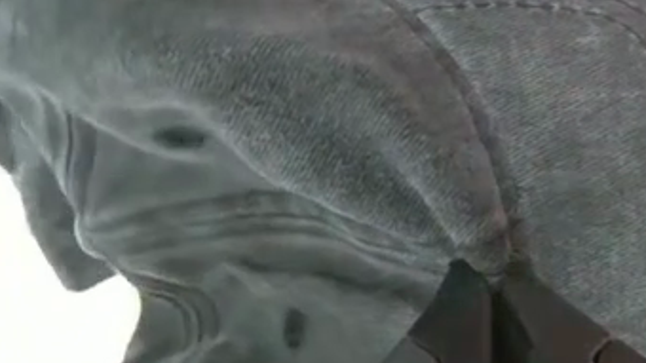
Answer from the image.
[INFO] the surface at column 358, row 116 camera range (millimetres): 108
[INFO] the surface at column 455, row 350 distance to camera (millimetres): 71
[INFO] the surface at column 489, row 255 z-depth (millimetres): 104
[INFO] proximity winner the surface at column 466, row 360 vs the surface at column 574, row 31: surface at column 466, row 360
[INFO] viewer distance to the surface at column 474, row 352 (millimetres): 70
[INFO] 3D distance between the surface at column 466, row 360 and the surface at column 474, row 352 (millimetres): 2
